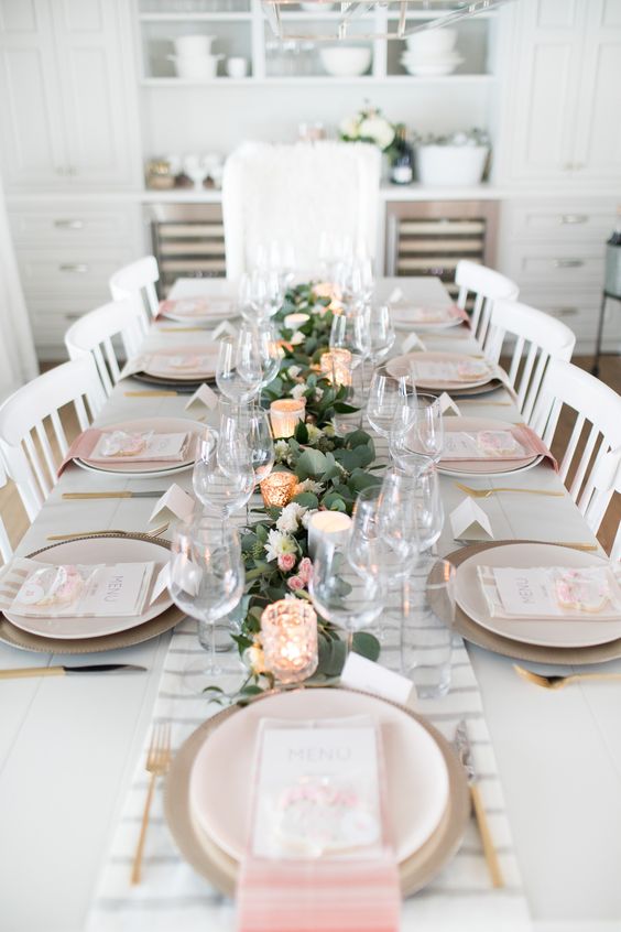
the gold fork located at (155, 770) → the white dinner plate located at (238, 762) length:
0.3 feet
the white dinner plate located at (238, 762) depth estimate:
4.9 feet
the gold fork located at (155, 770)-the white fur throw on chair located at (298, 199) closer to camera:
the gold fork
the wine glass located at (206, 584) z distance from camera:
5.4 feet
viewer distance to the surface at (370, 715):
5.0 feet
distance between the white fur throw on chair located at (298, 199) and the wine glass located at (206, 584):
8.8 feet
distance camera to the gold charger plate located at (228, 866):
4.5 feet
